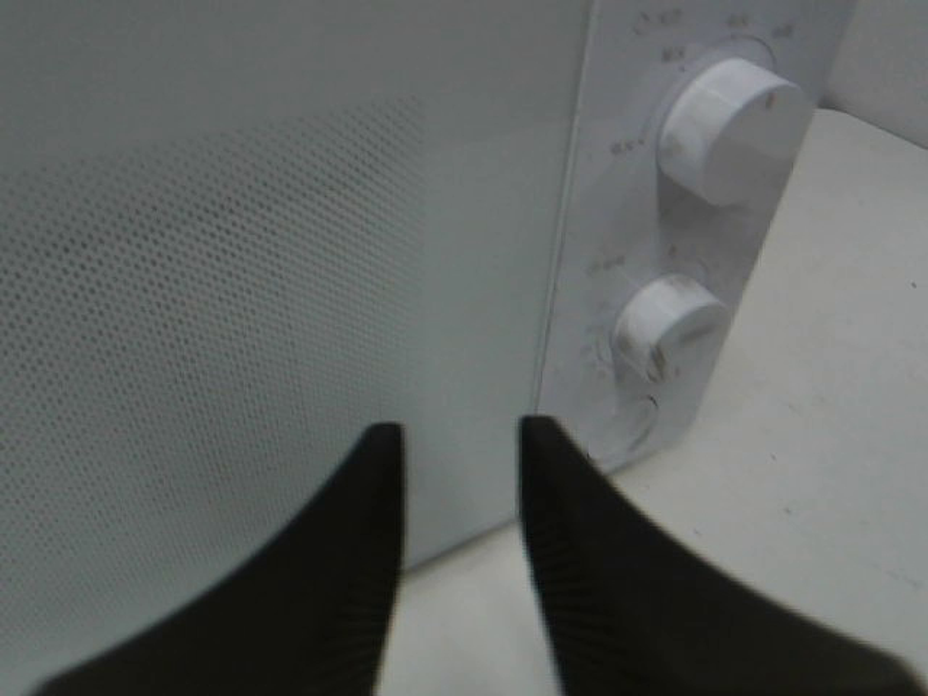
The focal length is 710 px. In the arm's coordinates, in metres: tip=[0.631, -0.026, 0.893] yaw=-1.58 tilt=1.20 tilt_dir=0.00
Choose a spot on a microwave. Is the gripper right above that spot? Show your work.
Microwave: pixel (300, 221)
Going straight down, the gripper lands: below the image
Gap right in the image ≈ -0.036 m
Gap up in the image ≈ 0.067 m
Image right, in the arm's axes = (cos(yaw), sin(yaw)) = (cos(-1.58), sin(-1.58)) = (-0.009, -1.000)
Image up, in the arm's axes = (-sin(yaw), cos(yaw)) = (1.000, -0.009)
Move = gap right * image right + gap up * image up = -0.036 * (-0.009, -1.000) + 0.067 * (1.000, -0.009) = (0.067, 0.035) m
Target = tip + move = (0.631, -0.026) + (0.067, 0.035) = (0.698, 0.009) m
Length of the move = sqrt(0.067^2 + 0.035^2) = 0.076 m
Lined up (within 0.02 m)? 0.076 >= 0.02, so no
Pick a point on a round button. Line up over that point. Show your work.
Round button: pixel (735, 123)
Going straight down, the gripper lands: below the image
Gap right in the image ≈ 0.074 m
Gap up in the image ≈ 0.109 m
Image right, in the arm's axes = (cos(yaw), sin(yaw)) = (cos(-1.58), sin(-1.58)) = (-0.009, -1.000)
Image up, in the arm's axes = (-sin(yaw), cos(yaw)) = (1.000, -0.009)
Move = gap right * image right + gap up * image up = 0.074 * (-0.009, -1.000) + 0.109 * (1.000, -0.009) = (0.108, -0.075) m
Target = tip + move = (0.631, -0.026) + (0.108, -0.075) = (0.739, -0.101) m
Length of the move = sqrt(0.108^2 + (-0.075)^2) = 0.131 m
Lined up before moving (within 0.02 m)? 0.131 >= 0.02, so no
